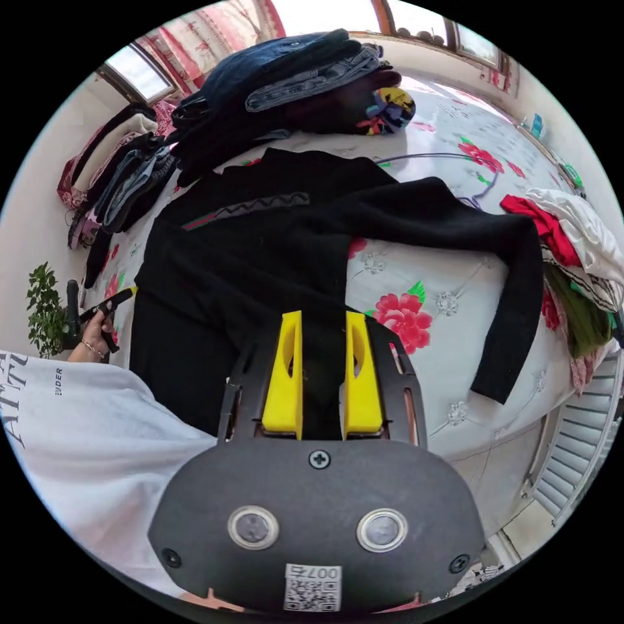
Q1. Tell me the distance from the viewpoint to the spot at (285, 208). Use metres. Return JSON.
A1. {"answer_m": 0.279}

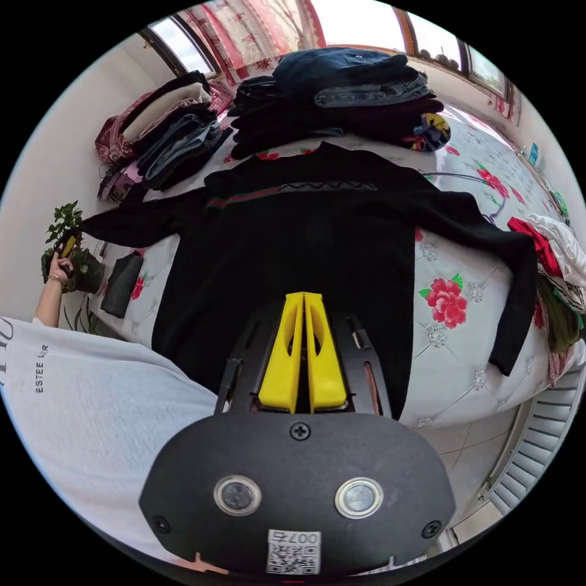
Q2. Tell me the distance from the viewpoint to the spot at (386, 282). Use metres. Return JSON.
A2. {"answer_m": 0.238}

